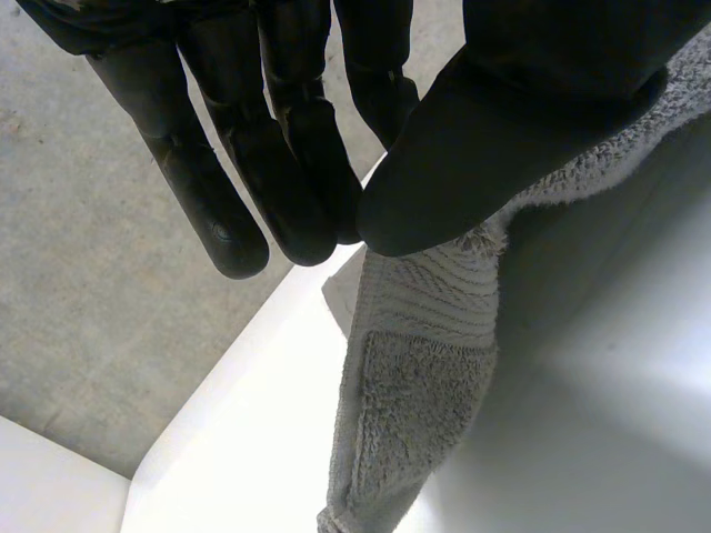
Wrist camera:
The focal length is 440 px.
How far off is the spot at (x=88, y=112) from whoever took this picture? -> About 59.0 centimetres.
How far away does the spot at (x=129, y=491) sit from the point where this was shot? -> About 59.9 centimetres.
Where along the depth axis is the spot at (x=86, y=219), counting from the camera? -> About 60.1 centimetres.
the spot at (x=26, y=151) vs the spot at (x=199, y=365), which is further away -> The spot at (x=199, y=365).
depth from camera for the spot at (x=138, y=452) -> About 65.3 centimetres.
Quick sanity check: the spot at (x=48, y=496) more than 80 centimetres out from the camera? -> No.
